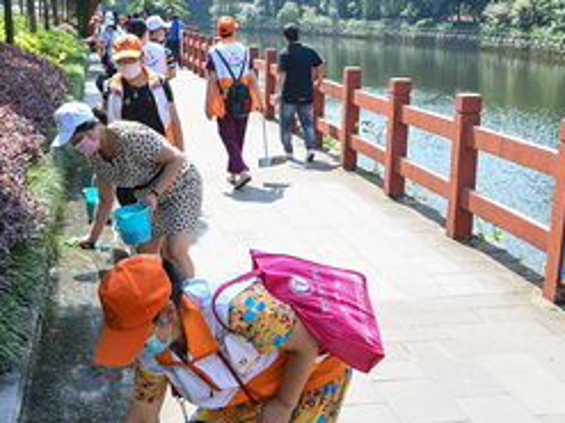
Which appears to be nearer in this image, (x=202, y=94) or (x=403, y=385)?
(x=403, y=385)

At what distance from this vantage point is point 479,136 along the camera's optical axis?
765cm

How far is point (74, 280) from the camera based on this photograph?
6.38 meters

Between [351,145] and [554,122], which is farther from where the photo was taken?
[554,122]

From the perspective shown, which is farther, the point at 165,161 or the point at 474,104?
the point at 474,104

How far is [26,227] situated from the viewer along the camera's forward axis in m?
5.67

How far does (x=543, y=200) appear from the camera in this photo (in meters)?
12.6

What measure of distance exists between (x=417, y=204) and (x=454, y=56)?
44.9m

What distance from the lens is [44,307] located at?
18.2 ft

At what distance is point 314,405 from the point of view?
280 cm

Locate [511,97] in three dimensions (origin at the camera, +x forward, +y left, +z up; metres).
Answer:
(28.56, -6.86, 3.39)

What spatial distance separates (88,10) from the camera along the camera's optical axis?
136 feet

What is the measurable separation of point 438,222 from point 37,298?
4.75 meters

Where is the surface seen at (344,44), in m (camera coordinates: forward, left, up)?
(68.70, -4.43, 11.86)

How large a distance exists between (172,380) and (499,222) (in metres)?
4.97

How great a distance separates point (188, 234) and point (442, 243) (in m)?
3.42

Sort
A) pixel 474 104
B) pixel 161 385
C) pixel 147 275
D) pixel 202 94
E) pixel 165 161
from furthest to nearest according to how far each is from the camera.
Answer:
1. pixel 202 94
2. pixel 474 104
3. pixel 165 161
4. pixel 161 385
5. pixel 147 275

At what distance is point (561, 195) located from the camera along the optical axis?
628 centimetres

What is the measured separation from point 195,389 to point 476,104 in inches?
228

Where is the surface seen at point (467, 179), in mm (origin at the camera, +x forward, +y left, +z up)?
(8079, -1586, 265)

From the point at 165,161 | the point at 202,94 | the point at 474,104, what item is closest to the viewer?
the point at 165,161

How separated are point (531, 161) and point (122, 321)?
4921 millimetres
